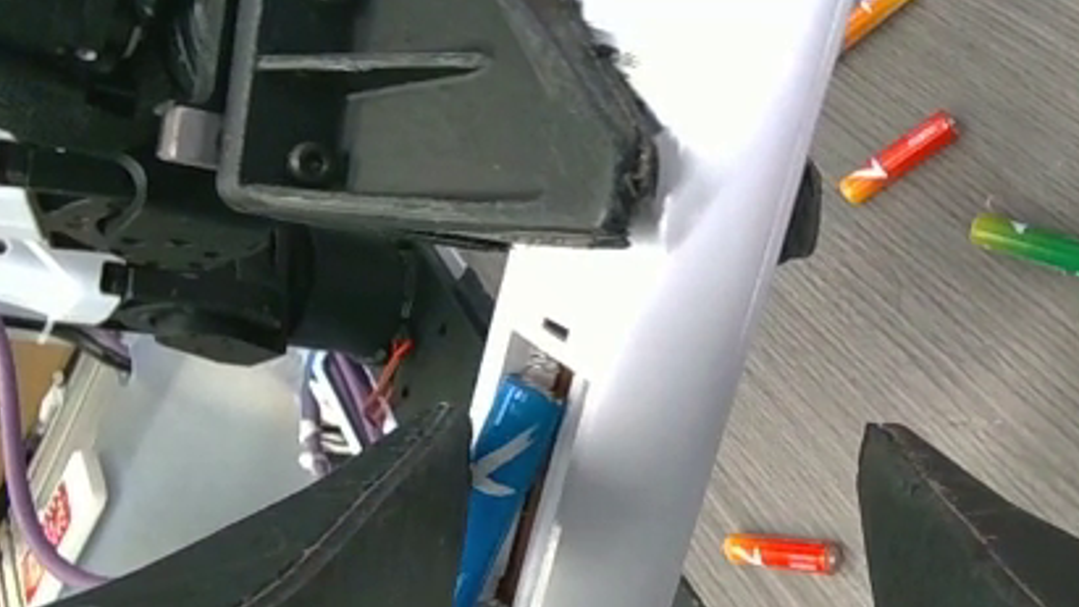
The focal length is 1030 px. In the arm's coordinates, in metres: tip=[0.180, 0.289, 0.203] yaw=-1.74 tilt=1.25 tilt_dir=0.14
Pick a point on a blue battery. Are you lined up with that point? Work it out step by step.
Blue battery: pixel (515, 437)
Where the gripper would land if lowered vertically: (662, 435)
Offset right in the picture ~ -0.015 m
Offset up in the picture ~ -0.001 m
Picture right, in the arm's axes = (cos(yaw), sin(yaw)) = (cos(-1.74), sin(-1.74)) = (-0.168, -0.986)
Picture up, in the arm's axes = (-sin(yaw), cos(yaw)) = (0.986, -0.168)
Move = offset right * picture right + offset up * picture up = -0.015 * (-0.168, -0.986) + (-0.001) * (0.986, -0.168) = (0.002, 0.015) m
Target = tip + move = (0.180, 0.289) + (0.002, 0.015) = (0.182, 0.304) m
Distance to move = sqrt(0.002**2 + 0.015**2) = 0.015 m
Lined up (within 0.02 m)? 0.015 < 0.02, so yes
